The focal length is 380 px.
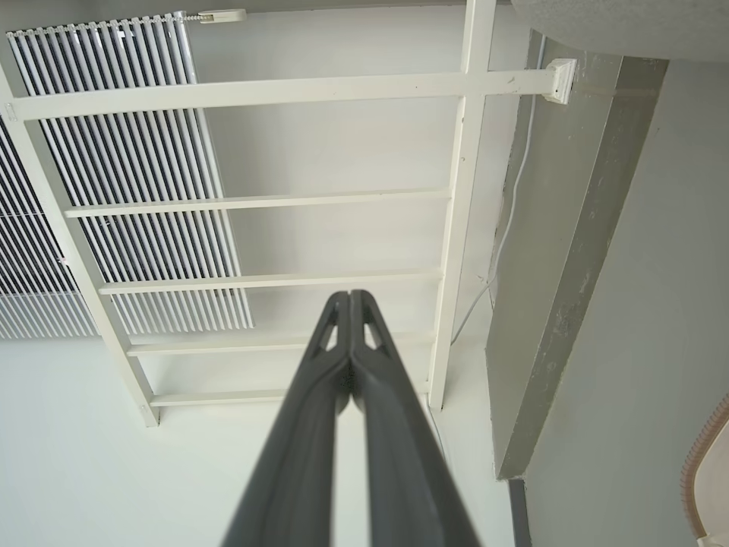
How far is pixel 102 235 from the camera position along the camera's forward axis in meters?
0.834

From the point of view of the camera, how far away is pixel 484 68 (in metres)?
0.650

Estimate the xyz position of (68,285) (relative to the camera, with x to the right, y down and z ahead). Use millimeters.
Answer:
(-888, 36, 1037)

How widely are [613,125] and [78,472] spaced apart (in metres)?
1.543

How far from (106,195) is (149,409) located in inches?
24.81

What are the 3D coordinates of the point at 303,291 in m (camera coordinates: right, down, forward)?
(-0.193, 0.058, 1.157)

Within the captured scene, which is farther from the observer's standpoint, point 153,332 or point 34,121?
point 153,332

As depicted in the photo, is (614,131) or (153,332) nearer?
(614,131)

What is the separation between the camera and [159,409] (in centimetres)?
108.9

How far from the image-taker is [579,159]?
656mm

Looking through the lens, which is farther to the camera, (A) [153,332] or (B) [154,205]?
(A) [153,332]

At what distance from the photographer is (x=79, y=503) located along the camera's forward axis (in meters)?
0.994

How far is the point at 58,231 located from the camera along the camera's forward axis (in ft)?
2.432

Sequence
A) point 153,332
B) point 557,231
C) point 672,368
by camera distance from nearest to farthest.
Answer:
point 672,368, point 557,231, point 153,332

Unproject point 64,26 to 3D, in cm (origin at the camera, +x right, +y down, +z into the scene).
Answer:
(-56.6, -46.8, 63.4)

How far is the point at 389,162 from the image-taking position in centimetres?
97.5

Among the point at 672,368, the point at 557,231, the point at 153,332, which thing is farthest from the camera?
the point at 153,332

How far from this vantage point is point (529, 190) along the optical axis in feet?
2.741

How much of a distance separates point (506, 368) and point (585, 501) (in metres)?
0.316

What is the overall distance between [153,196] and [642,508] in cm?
112.3

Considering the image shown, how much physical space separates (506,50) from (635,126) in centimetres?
38.8

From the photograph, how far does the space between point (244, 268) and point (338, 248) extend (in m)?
0.291

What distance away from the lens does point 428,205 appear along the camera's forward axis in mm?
1044
